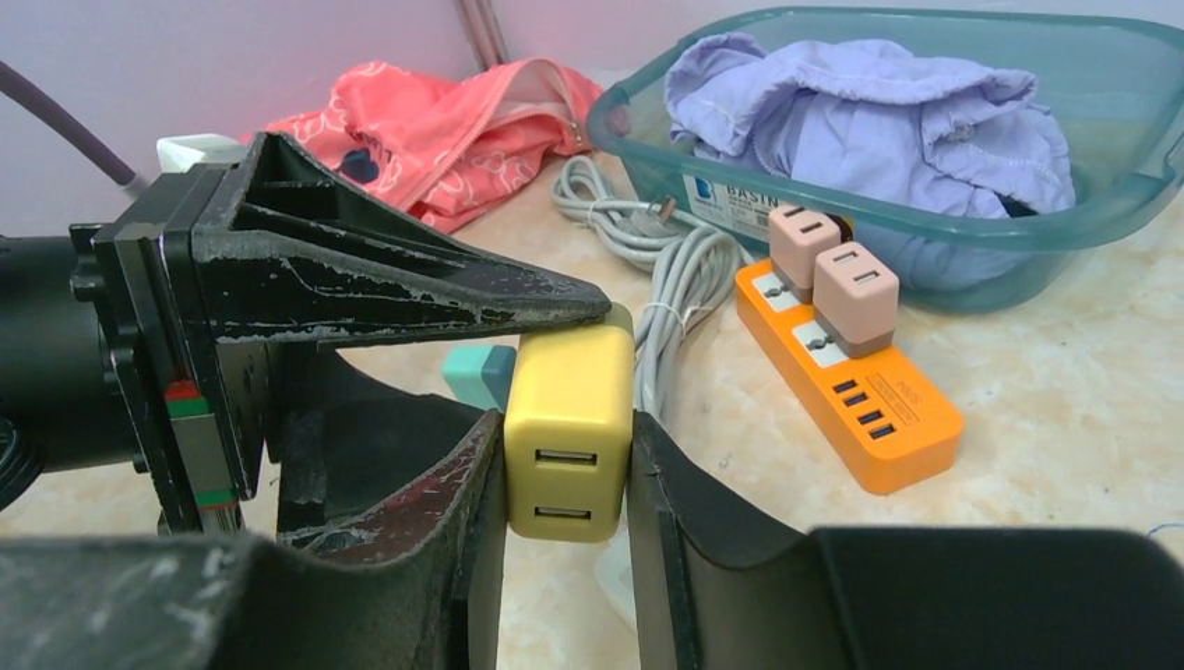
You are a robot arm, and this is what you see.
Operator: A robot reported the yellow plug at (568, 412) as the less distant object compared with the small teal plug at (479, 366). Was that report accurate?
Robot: yes
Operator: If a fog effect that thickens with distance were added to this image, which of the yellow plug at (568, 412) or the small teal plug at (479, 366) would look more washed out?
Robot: the small teal plug
